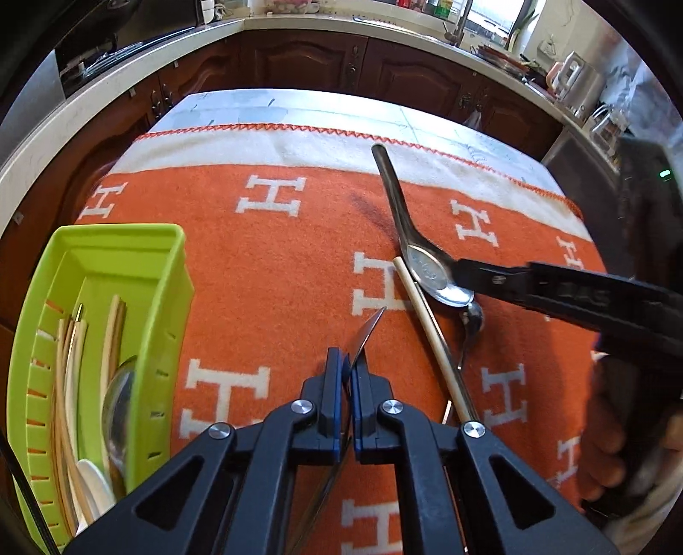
* **measured depth of the point at (207, 84):** 16 inches
* **lens-to-point at (165, 246) distance:** 4 inches
* **the point at (530, 367) depth:** 6 inches
* **the point at (267, 145) camera depth:** 8 inches
* **the point at (306, 282) depth:** 6 inches
